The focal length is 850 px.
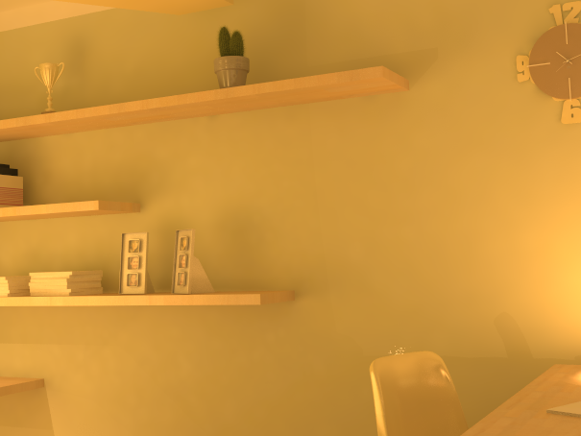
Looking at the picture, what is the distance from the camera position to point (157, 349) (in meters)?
3.76

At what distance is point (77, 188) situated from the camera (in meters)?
3.99

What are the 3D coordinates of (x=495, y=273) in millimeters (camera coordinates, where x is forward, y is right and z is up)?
(3134, 741, -199)

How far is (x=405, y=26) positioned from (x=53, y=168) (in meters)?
1.83

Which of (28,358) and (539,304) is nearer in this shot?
(539,304)

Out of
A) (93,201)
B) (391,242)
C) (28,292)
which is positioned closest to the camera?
(391,242)

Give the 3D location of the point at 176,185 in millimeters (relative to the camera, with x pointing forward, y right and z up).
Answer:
(3744, -505, 142)

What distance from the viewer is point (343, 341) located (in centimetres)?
338

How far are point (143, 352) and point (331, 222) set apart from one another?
1073mm

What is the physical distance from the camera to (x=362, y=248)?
3.36m

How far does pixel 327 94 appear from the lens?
331cm

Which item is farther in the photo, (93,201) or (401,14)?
(93,201)

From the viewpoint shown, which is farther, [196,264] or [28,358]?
[28,358]

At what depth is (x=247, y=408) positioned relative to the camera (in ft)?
11.7

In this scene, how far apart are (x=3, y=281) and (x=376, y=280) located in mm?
1694

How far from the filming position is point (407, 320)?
10.7 ft

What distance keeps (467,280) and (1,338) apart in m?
2.32

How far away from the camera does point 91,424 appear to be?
12.8 feet

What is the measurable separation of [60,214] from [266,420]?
1.29 metres

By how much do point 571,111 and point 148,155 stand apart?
5.95 ft

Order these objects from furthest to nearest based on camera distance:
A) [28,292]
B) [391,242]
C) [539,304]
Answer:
[28,292] → [391,242] → [539,304]

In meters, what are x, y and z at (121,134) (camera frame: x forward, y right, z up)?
(3.88, -0.78, 0.38)

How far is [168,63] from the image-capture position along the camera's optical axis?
3.78 m
